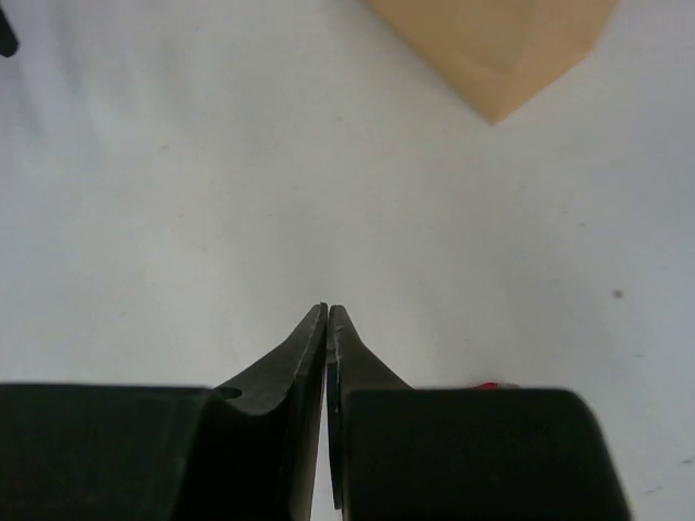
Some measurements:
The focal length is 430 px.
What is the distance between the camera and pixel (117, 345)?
about 32.1 centimetres

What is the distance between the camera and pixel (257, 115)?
about 36.7 centimetres

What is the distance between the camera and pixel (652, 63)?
about 34.9 centimetres

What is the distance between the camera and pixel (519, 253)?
about 31.5 centimetres

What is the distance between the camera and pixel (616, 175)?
about 32.5 centimetres

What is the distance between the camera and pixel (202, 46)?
about 39.3 centimetres

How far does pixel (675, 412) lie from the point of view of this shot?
about 27.7 centimetres

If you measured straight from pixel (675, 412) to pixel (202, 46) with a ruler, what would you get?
about 46.9 centimetres

